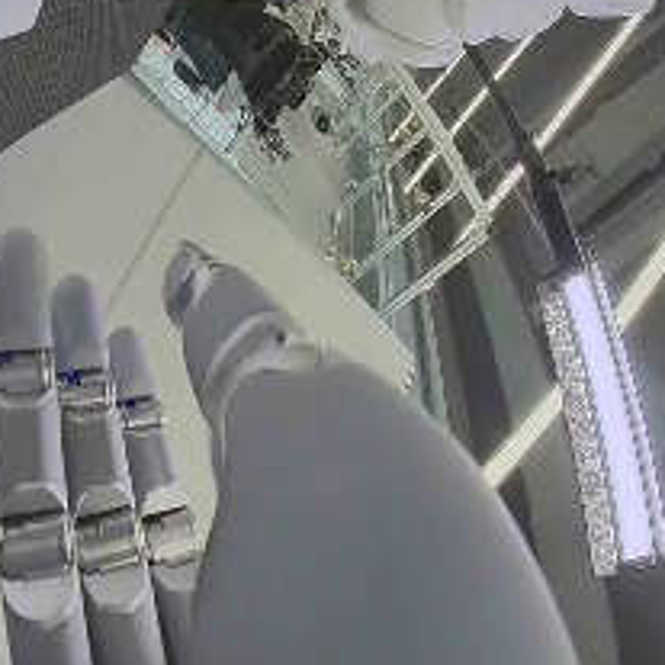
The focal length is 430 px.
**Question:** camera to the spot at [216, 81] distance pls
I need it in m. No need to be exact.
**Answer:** 2.0 m

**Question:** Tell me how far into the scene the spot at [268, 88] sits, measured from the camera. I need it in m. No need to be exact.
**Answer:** 2.1 m

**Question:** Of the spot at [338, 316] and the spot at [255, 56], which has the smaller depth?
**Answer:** The spot at [338, 316]

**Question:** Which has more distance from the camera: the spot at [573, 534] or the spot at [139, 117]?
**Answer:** The spot at [573, 534]

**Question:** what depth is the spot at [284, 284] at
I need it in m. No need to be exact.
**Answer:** 1.5 m

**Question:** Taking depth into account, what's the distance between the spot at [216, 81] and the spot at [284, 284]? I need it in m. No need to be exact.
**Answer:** 1.0 m

